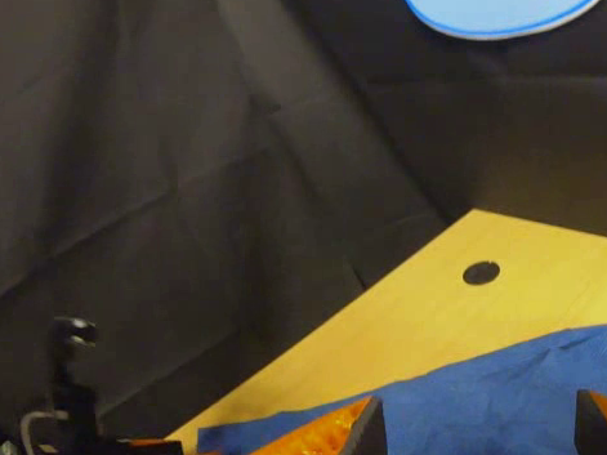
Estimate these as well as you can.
Q: I want to know how far the point at (123, 313) is from the camera.
A: Approximately 95.4 cm.
Q: What's the depth of the point at (446, 302) in this frame?
A: 51.0 cm, roughly.
Q: i need the depth for the point at (221, 383)
A: The camera is 106.2 cm from the point at (221, 383).
